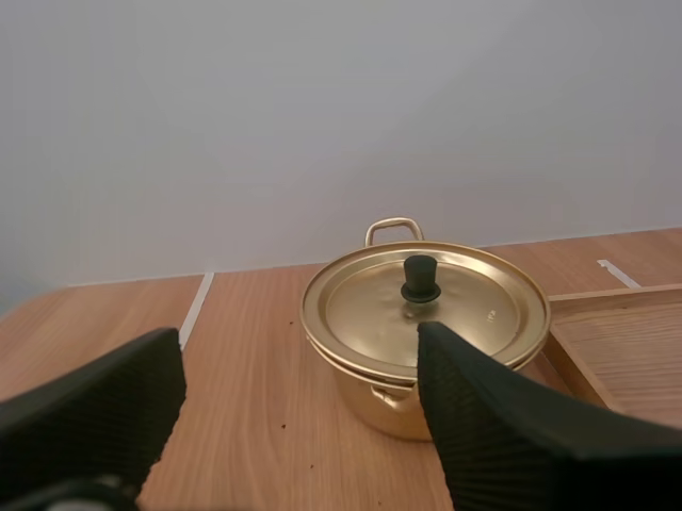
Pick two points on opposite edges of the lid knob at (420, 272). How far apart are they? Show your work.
Real size ~ 3.4 cm
Edge pixels: (420, 254), (420, 303)
Apparent size = 303 - 254 = 49 px
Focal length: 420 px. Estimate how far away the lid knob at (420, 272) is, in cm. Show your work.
Depth = focal length * real size / apparent size = 420 * 3.4 / 49 = 29.1 cm
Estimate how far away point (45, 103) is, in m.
0.404
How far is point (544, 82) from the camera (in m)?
0.424
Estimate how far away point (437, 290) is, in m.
0.293
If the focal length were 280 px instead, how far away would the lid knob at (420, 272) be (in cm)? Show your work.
Depth = focal length * real size / apparent size = 280 * 3.4 / 49 = 19.4 cm
